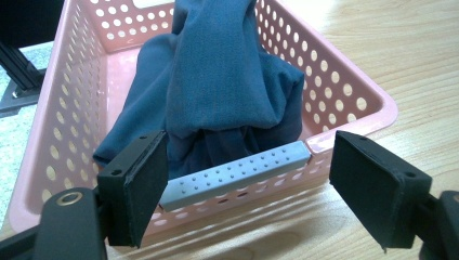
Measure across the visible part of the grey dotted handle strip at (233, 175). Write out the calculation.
True size ~ 1.3 cm
Edge pixels: (229, 163), (237, 187)
Size in pixels = sqrt((237 - 229)**2 + (187 - 163)**2) = 25 px
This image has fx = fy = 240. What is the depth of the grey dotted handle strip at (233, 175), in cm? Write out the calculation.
Distance = focal length * true size / size in pixels = 240 * 1.3 / 25 = 12.5 cm
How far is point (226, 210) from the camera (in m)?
0.189
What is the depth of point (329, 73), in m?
0.184
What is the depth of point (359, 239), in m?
0.170
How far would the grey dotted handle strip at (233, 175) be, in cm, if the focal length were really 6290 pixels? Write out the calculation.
Distance = focal length * true size / size in pixels = 6290 * 1.3 / 25 = 327.1 cm
